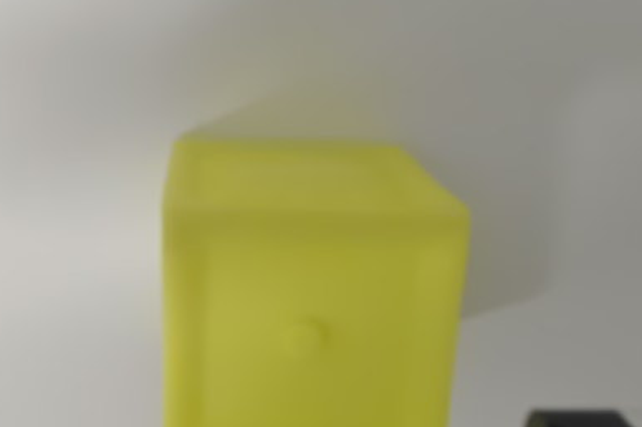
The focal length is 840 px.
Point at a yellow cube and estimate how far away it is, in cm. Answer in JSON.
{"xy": [316, 252], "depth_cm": 14.2}
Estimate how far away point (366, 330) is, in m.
0.147
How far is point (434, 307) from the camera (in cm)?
14.5
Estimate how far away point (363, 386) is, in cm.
15.0
